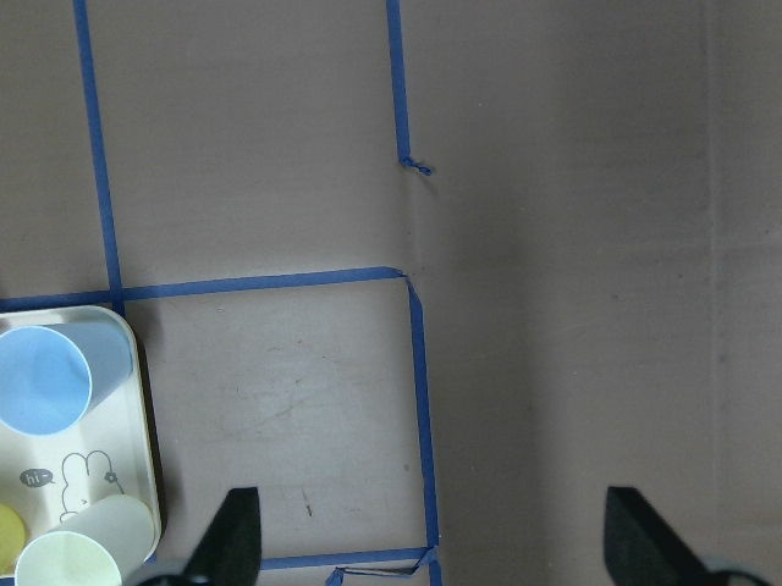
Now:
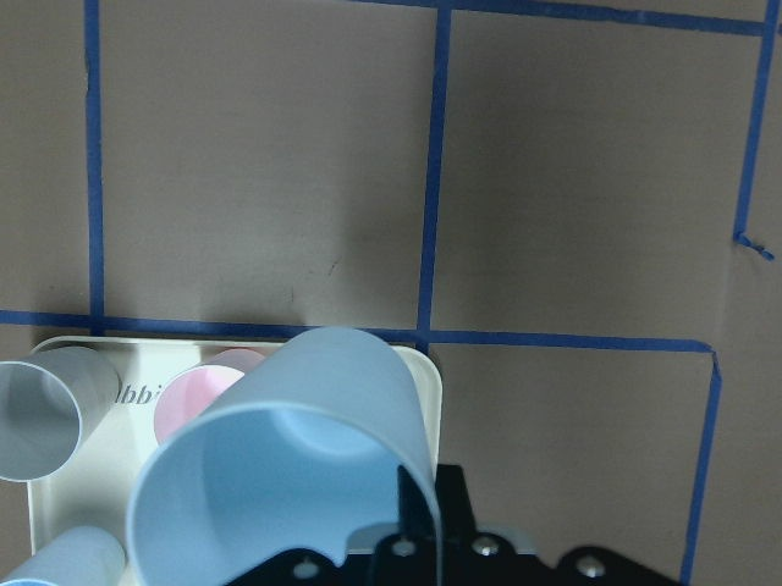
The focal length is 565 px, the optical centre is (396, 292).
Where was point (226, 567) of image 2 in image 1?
out of view
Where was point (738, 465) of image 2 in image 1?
[461, 393]
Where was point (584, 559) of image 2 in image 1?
on the gripper
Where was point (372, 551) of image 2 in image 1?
on the gripper
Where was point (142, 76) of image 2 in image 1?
out of view
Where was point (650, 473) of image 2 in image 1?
[366, 410]
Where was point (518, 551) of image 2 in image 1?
on the gripper
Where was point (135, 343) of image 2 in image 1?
out of view
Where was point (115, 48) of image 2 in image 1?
out of view
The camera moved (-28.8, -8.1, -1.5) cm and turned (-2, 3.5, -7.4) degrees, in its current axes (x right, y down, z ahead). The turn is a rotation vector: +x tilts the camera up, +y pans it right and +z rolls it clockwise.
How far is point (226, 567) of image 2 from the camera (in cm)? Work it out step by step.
Match in image 1: out of view, so can't triangulate
Depth by eye ≈ 16.5 cm
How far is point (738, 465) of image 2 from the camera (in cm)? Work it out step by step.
Match in image 1: (461, 393)
Lens distortion: small
Corrected for the turn = (461, 393) rotated by (2, -3.5, 7.4) degrees = (414, 378)
Parallax in x = 414 − 738 = -324 px
Pixels from centre = 414 − 396 = 18 px
Depth = (focal length × move right − pixels from centre × move ahead) ÷ parallax = (565 × (-28.8) − 18 × (-1.5)) ÷ (-324) = (-16272 − (-27)) ÷ (-324) = -16245 ÷ (-324) = 50.1 cm
